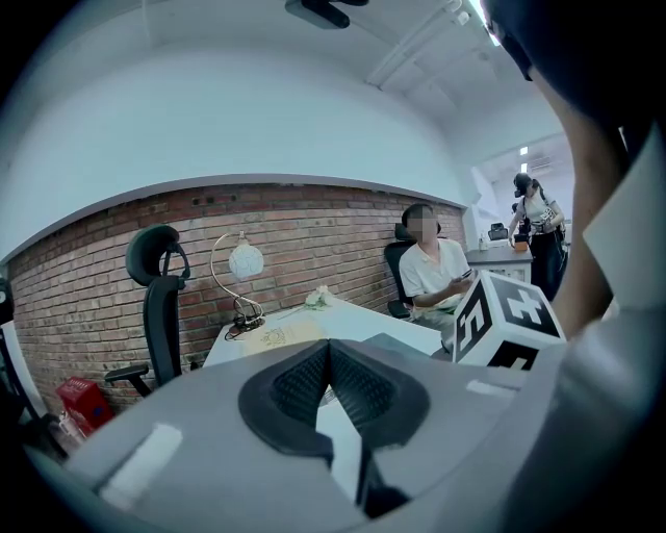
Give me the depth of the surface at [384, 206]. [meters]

1.200

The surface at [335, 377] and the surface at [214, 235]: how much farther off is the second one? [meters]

0.576

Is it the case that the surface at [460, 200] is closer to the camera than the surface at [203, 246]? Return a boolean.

False

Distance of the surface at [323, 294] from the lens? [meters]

0.760

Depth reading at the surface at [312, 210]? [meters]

0.914

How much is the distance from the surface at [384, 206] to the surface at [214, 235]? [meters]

1.185

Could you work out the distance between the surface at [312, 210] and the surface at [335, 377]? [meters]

0.916

